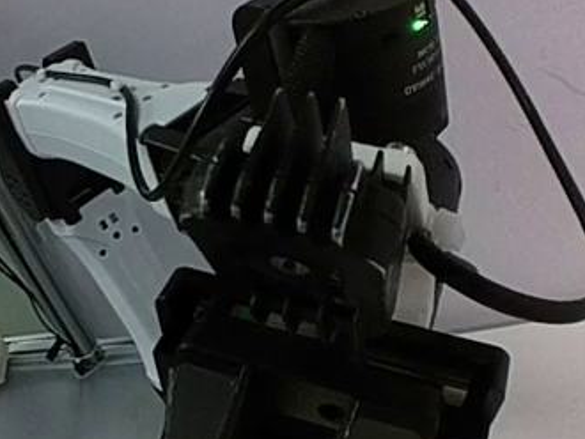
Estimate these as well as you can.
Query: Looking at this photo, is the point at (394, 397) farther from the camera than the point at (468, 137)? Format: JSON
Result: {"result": false}
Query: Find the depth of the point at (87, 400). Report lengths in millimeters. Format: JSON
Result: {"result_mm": 776}
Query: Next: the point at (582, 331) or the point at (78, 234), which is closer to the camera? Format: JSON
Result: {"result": "point at (78, 234)"}
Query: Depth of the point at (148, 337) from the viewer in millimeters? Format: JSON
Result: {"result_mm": 520}
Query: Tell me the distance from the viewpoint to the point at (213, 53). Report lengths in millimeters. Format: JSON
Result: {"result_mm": 590}
